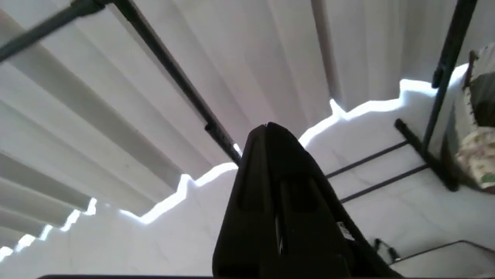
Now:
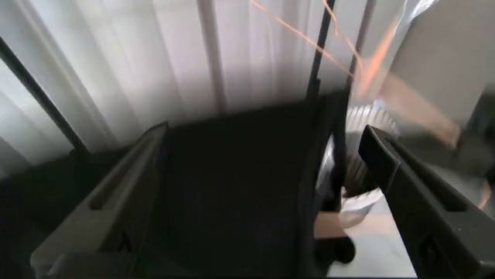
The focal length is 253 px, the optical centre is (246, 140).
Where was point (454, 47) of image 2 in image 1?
out of view
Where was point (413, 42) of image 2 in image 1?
out of view
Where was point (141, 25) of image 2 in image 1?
out of view
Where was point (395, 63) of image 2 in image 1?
out of view
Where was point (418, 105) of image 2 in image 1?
out of view
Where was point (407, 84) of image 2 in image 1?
out of view
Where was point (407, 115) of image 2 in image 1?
out of view
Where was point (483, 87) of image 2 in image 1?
out of view
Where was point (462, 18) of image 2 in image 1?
out of view
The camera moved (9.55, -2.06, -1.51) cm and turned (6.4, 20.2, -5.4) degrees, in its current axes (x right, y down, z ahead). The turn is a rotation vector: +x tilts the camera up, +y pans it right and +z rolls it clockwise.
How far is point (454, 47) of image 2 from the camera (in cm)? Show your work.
In image 1: out of view, so can't triangulate
Depth: about 127.7 cm
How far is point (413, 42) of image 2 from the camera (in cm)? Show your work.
In image 1: out of view, so can't triangulate
Depth: about 144.4 cm
